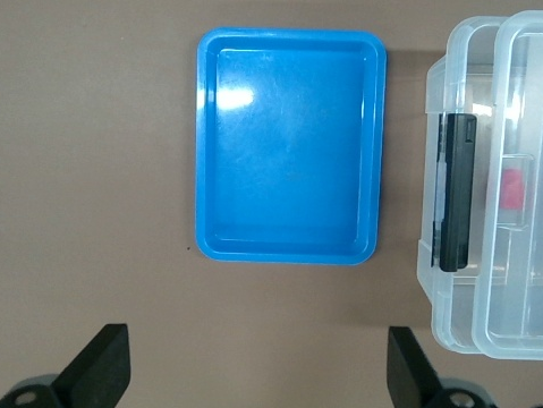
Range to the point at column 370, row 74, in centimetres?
61.3
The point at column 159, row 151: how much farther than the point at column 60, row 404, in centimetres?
54.0
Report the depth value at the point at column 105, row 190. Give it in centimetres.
67.0
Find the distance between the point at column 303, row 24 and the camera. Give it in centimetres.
61.8
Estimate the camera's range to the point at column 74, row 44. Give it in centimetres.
63.5
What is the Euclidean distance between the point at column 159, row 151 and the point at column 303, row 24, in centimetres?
28.0
